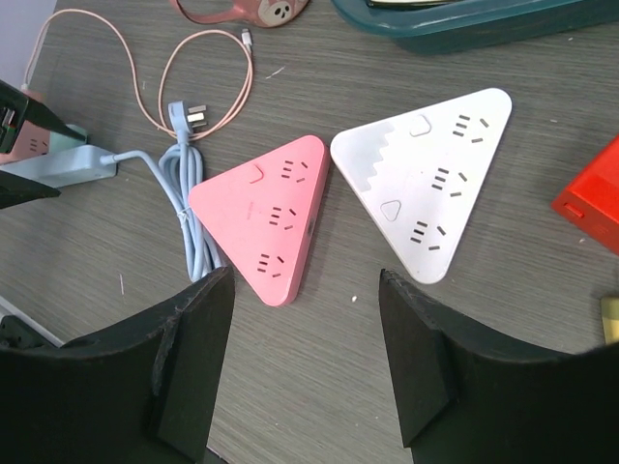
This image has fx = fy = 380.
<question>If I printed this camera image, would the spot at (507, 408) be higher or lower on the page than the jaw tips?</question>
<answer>lower</answer>
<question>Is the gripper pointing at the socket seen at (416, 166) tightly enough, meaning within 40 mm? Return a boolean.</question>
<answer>false</answer>
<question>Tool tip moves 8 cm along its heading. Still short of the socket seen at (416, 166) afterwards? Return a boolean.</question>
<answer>true</answer>
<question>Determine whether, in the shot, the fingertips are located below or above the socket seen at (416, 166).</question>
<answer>below</answer>
